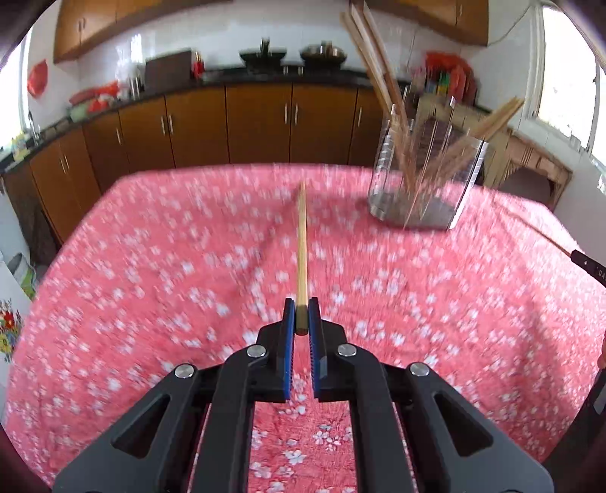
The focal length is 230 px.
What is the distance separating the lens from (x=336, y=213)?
289mm

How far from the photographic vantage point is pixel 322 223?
0.888 feet

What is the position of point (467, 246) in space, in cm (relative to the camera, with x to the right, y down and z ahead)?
(22.6, 0.0, 26.2)

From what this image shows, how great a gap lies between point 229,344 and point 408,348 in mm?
139

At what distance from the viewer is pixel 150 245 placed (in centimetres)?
22.5

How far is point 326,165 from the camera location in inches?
56.07

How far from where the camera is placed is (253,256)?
0.742 feet

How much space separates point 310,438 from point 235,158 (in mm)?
1447

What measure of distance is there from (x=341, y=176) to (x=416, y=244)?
0.174 meters

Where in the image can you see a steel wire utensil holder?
[431, 177]

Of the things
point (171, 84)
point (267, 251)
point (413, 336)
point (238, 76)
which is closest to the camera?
point (413, 336)

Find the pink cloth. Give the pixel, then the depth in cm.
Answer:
(189, 266), 20.9 cm

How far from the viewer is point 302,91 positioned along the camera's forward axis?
1091mm

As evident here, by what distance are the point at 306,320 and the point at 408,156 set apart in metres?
0.221

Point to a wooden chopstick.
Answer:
(301, 243)

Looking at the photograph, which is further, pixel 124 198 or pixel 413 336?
pixel 124 198

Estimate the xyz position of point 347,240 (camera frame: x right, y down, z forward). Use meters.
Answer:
(0.049, -0.007, 0.253)

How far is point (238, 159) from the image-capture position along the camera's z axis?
133.3 cm

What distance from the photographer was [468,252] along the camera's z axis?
0.251m
